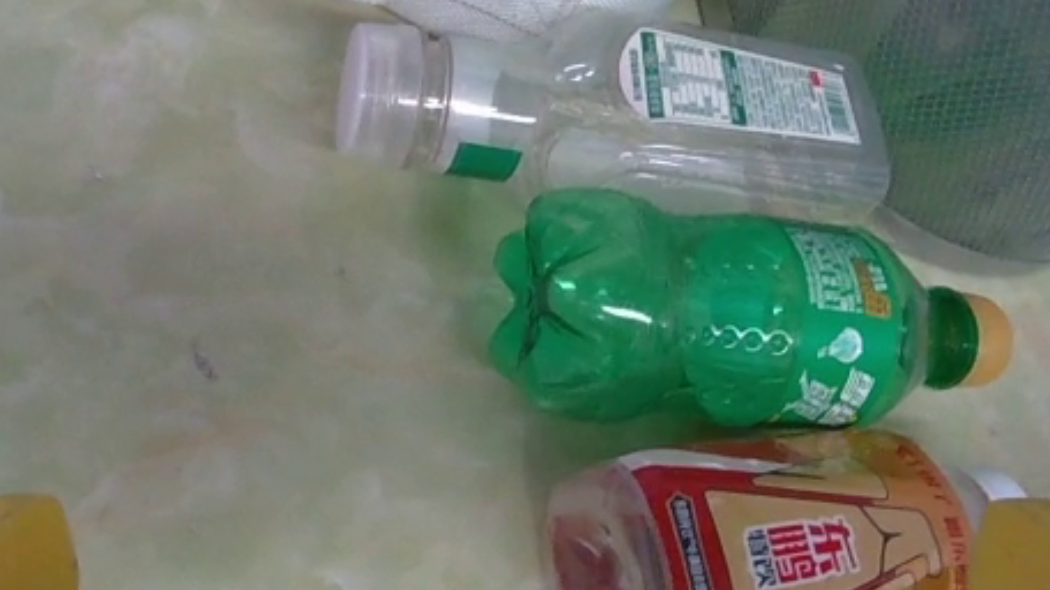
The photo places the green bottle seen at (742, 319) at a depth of twenty-three centimetres.
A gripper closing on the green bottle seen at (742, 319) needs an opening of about six centimetres.
